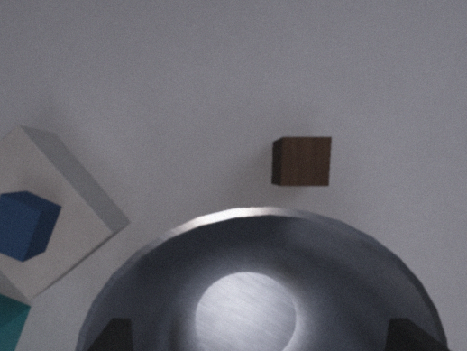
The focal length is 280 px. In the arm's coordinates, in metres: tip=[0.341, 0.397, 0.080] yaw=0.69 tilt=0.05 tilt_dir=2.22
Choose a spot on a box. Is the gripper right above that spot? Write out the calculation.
Box: pixel (47, 180)
Where the gripper would land: (243, 280)
Offset right in the picture ≈ -0.103 m
Offset up in the picture ≈ 0.065 m
Picture right, in the arm's axes = (cos(yaw), sin(yaw)) = (cos(0.69), sin(0.69)) = (0.771, 0.637)
Picture up, in the arm's axes = (-sin(yaw), cos(yaw)) = (-0.637, 0.771)
Move = offset right × picture right + offset up × picture up = -0.103 × (0.771, 0.637) + 0.065 × (-0.637, 0.771) = (-0.121, -0.015) m
Goal = tip + move = (0.341, 0.397) + (-0.121, -0.015) = (0.220, 0.382) m
Length of the move = √((-0.121)² + (-0.015)²) = 0.122 m
Lined up (within 0.02 m)? 0.122 ≥ 0.02, so no
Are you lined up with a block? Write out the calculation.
Block: pixel (301, 161)
Where the gripper would land: (243, 280)
Offset right in the picture ≈ 0.028 m
Offset up in the picture ≈ 0.074 m
Picture right, in the arm's axes = (cos(yaw), sin(yaw)) = (cos(0.69), sin(0.69)) = (0.771, 0.637)
Picture up, in the arm's axes = (-sin(yaw), cos(yaw)) = (-0.637, 0.771)
Move = offset right × picture right + offset up × picture up = 0.028 × (0.771, 0.637) + 0.074 × (-0.637, 0.771) = (-0.026, 0.075) m
Goal = tip + move = (0.341, 0.397) + (-0.026, 0.075) = (0.315, 0.472) m
Length of the move = √((-0.026)² + 0.075²) = 0.079 m
Lined up (within 0.02 m)? 0.079 ≥ 0.02, so no
